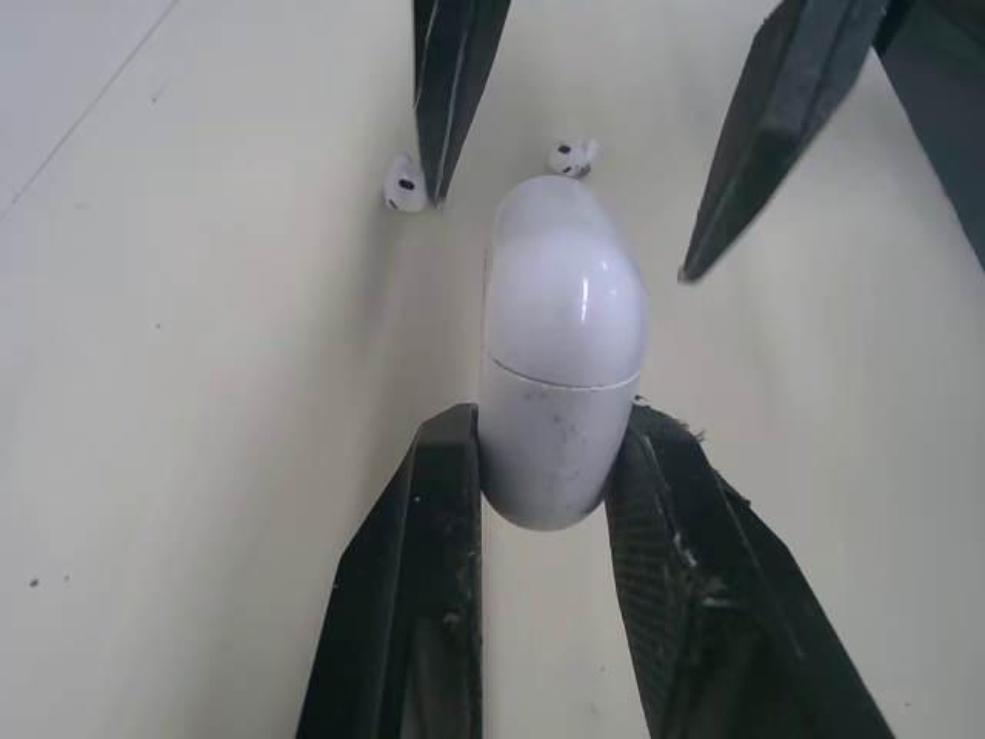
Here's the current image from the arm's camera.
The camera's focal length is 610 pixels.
Planning a pinch grasp on the white earbud case: how wide is it?
Approximately 1.9 centimeters.
how long the white earbud case is?
My estimate is 4.8 centimeters.
Quick one: depth of the white earbud case?
Estimated at 6.9 centimeters.
